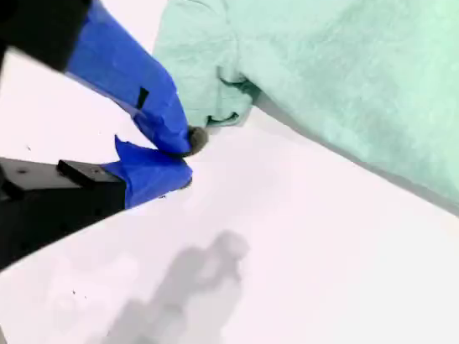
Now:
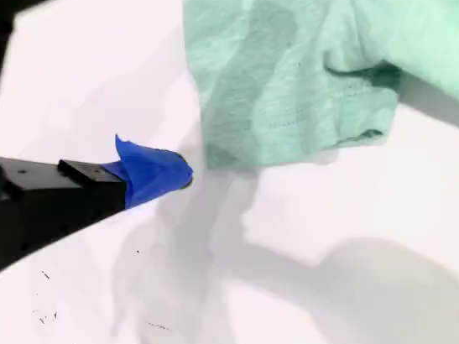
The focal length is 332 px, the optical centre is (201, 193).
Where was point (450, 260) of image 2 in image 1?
[258, 134]
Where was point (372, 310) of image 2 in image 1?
[218, 161]
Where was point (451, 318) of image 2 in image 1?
[251, 162]
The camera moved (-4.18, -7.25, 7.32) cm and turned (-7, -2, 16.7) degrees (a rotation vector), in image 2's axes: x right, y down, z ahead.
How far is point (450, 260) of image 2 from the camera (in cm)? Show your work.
Same point in image 1: (258, 134)
Lens distortion: small
Corrected for the turn = (258, 134) rotated by (7, 2, -16.7) degrees = (246, 75)
Disparity in x = 246 - 450 = -204 px
Pixels from centre = 246 - 201 = 45 px
Depth = (focal length * move right - pixels from centre * move ahead) / disparity = (332 * (-4.18) - 45 * 7.32) / (-204) = (-1387.76 - 329.4) / (-204) = -1717.16 / (-204) = 8.4 cm
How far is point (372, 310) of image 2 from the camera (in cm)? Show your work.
Same point in image 1: (218, 161)
Lens distortion: small
Corrected for the turn = (218, 161) rotated by (7, 2, -16.7) degrees = (214, 114)
Disparity in y = 114 - 310 = -196 px
Pixels from centre = 114 - 193 = -79 px
Depth = (focal length * move down - pixels from centre * move ahead) / disparity = (332 * (-7.25) - (-79) * 7.32) / (-196) = (-2407 - (-578.28)) / (-196) = -1828.72 / (-196) = 9.3 cm
